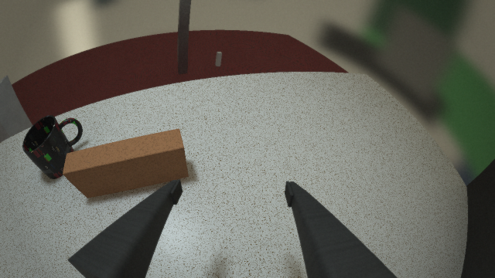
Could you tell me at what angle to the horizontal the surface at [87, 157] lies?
0°
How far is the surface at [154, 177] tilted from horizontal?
90°
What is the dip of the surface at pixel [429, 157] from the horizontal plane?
0°
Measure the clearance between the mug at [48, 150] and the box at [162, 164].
6 centimeters
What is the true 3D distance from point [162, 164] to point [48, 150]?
22 centimeters
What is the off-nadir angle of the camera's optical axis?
44°
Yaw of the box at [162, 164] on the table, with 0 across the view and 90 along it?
25°
